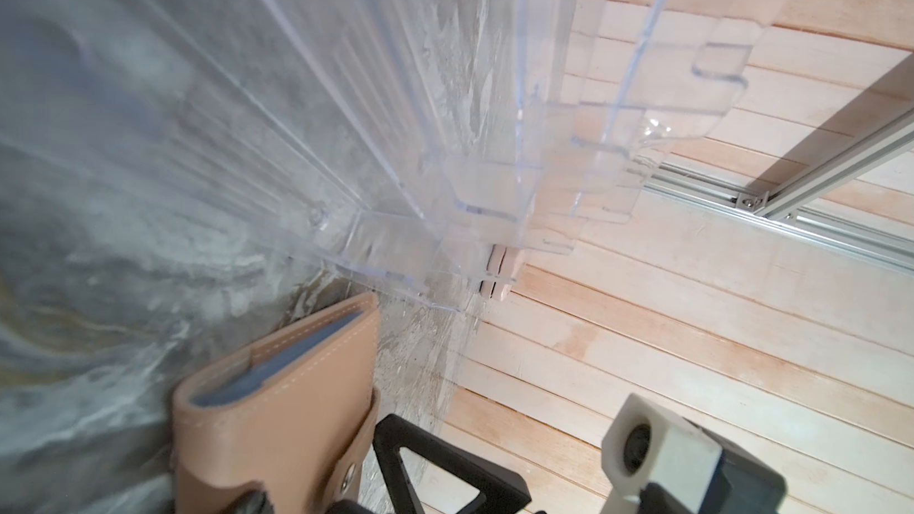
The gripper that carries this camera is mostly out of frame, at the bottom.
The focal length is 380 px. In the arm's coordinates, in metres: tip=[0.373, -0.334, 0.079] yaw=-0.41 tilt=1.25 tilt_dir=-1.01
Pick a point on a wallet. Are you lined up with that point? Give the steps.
Wallet: pixel (273, 413)
Where the gripper would land if lowered vertically: (293, 427)
Error right in the picture ≈ 0.001 m
Error up in the picture ≈ 0.011 m
Picture right, in the arm's axes = (cos(yaw), sin(yaw)) = (cos(-0.41), sin(-0.41)) = (0.917, -0.399)
Picture up, in the arm's axes = (-sin(yaw), cos(yaw)) = (0.399, 0.917)
Move = error right * picture right + error up * picture up = 0.001 * (0.917, -0.399) + 0.011 * (0.399, 0.917) = (0.005, 0.010) m
Goal = tip + move = (0.373, -0.334) + (0.005, 0.010) = (0.378, -0.324) m
Length of the move = sqrt(0.005^2 + 0.010^2) = 0.011 m
Lined up (within 0.02 m)? 0.011 < 0.02, so yes
